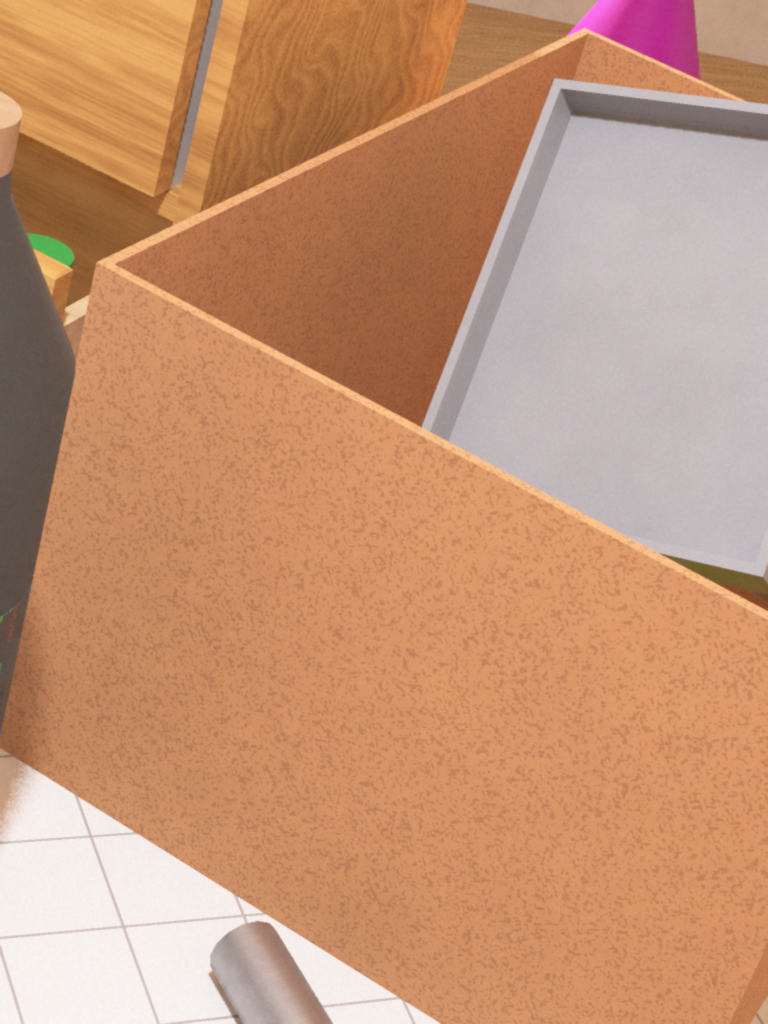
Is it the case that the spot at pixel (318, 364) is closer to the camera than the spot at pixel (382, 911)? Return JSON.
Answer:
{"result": false}
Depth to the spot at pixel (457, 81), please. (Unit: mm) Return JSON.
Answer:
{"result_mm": 3675}
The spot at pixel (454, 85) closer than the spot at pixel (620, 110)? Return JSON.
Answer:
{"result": false}
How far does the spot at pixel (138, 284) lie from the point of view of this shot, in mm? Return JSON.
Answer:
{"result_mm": 743}
